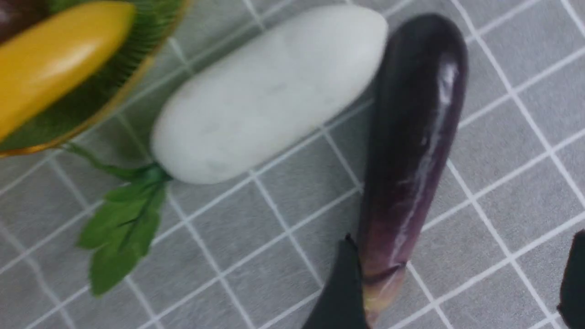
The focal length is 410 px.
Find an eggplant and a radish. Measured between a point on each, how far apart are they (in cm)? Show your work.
Eggplant: pixel (414, 132), depth ~ 19.8 cm
Radish: pixel (270, 91), depth ~ 19.4 cm
Gap in the image plane ~ 7.1 cm
Depth gap = 19.8 - 19.4 = 0.4 cm
Straight-line distance = sqrt(gap in the image plane**2 + depth gap**2) = sqrt(7.1**2 + 0.4**2) = 7.1 cm
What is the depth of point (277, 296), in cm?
24.4
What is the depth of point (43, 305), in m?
0.263
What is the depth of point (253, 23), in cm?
24.4
